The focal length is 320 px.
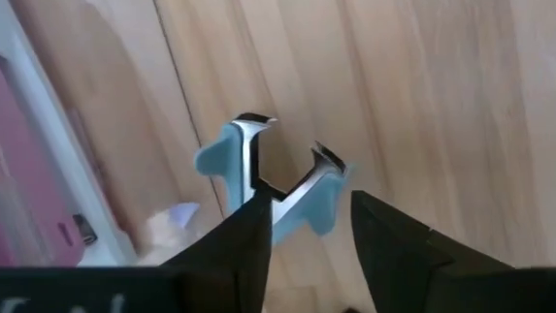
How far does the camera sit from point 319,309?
0.14 metres

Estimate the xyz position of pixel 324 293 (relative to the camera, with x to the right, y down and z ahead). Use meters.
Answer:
(0.020, 0.060, 0.138)

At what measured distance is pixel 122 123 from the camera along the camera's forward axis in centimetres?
14.2

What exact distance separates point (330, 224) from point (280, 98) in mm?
51

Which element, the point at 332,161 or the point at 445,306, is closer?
the point at 445,306

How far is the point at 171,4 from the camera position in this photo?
12.6 centimetres

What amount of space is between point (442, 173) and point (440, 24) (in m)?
0.05

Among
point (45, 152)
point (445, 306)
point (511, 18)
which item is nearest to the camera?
point (445, 306)

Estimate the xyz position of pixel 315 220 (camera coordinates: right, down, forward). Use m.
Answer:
(0.013, 0.023, 0.111)

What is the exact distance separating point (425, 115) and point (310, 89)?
0.04 m

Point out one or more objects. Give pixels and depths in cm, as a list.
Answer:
- light-blue staple remover (262, 184): 11.8 cm

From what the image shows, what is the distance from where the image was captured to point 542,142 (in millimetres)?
104

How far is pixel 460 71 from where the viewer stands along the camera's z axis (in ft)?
0.35

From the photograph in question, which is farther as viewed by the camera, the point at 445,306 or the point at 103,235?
the point at 103,235

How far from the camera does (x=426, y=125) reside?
0.11 metres

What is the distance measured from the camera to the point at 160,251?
152mm

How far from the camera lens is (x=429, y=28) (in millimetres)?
105

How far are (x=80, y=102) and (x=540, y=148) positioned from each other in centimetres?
18.7
